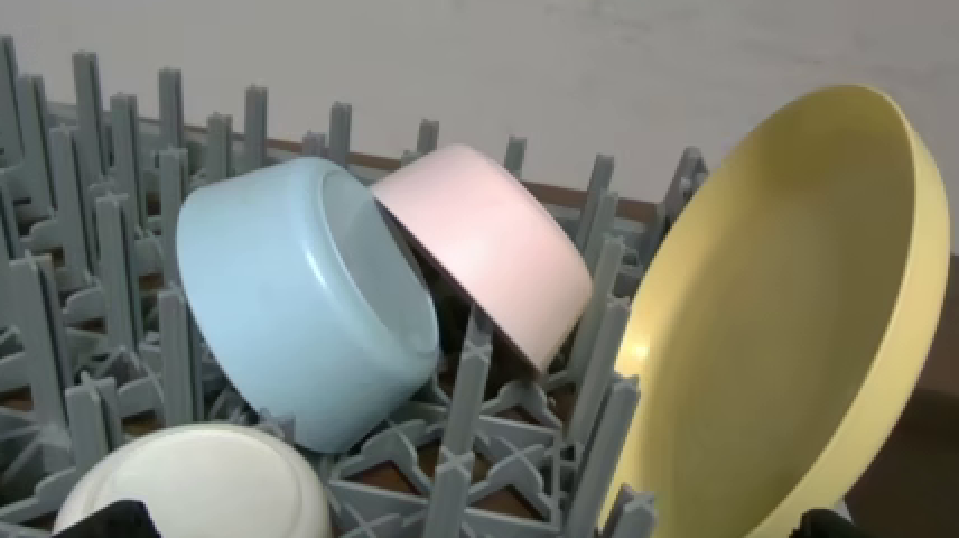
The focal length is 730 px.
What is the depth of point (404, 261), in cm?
31.1
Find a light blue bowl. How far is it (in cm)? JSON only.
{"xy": [308, 299], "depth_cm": 24.1}
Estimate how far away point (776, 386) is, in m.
0.26
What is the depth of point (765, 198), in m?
0.32
